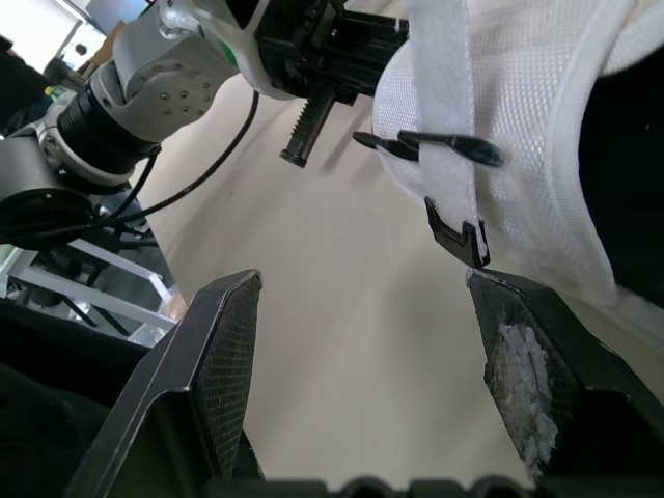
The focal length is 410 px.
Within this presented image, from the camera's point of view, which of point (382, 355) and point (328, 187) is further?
point (328, 187)

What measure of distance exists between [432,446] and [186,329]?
0.100 m

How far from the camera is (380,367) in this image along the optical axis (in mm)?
161

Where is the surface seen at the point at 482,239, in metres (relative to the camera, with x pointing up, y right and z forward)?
(0.004, 0.037, 0.102)

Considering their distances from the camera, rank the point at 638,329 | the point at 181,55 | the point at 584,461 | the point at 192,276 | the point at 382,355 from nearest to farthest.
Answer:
the point at 584,461 → the point at 638,329 → the point at 382,355 → the point at 181,55 → the point at 192,276

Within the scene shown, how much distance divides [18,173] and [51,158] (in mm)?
22

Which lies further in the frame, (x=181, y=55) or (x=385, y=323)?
(x=181, y=55)

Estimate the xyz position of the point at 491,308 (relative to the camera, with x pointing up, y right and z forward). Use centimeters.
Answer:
(-1.2, 3.4, 8.9)

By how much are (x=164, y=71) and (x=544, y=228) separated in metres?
0.229

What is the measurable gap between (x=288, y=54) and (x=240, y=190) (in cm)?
14.1

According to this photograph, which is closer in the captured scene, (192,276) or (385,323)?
(385,323)

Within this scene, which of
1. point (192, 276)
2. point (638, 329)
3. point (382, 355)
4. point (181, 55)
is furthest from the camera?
point (192, 276)

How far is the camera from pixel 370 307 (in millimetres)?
178

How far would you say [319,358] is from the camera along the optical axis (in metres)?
0.184

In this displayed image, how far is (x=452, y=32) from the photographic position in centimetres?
8.4

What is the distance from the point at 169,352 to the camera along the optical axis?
66 millimetres

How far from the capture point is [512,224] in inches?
3.70

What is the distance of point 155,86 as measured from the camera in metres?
0.239

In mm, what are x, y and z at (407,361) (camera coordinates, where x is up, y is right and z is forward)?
(-41, 27, 154)

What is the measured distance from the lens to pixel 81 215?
0.971 feet

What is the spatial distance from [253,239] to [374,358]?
133mm

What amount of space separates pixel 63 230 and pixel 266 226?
15.4cm

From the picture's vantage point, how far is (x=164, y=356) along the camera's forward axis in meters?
0.065
